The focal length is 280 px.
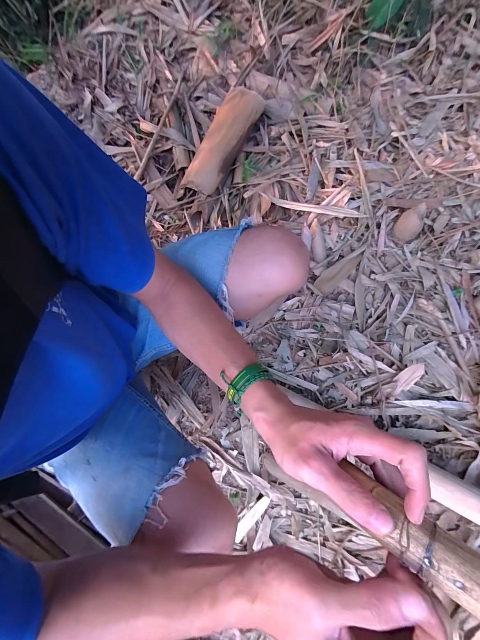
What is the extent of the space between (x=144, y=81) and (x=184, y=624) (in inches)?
54.90

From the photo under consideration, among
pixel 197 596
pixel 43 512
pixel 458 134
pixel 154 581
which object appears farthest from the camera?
pixel 458 134

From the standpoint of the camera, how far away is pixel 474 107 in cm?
96.4

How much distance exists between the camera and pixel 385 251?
2.683 ft

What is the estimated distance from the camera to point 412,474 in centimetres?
19.2

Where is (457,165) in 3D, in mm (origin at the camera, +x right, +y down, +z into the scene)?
(700, -498, 898)

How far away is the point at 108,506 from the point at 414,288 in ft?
2.768

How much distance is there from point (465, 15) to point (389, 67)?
36.2cm

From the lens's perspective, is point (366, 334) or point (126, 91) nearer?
point (366, 334)

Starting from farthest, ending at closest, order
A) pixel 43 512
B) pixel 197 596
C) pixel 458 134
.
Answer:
1. pixel 458 134
2. pixel 43 512
3. pixel 197 596

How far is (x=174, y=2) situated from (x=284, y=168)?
85.9cm

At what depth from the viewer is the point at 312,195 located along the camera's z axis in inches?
34.17

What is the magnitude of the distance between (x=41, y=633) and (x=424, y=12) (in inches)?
70.44

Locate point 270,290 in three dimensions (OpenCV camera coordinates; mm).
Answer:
(42, -41, 387)

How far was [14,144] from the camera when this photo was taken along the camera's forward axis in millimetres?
167

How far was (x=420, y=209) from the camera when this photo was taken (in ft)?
2.515

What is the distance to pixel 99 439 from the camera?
414mm

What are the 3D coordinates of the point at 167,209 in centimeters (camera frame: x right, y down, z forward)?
(-22.4, -33.8, 85.6)

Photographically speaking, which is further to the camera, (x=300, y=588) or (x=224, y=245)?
(x=224, y=245)

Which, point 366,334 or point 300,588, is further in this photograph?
point 366,334

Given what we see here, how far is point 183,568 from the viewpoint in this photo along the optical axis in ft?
0.820

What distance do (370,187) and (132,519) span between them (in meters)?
0.981

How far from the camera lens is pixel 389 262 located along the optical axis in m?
0.811
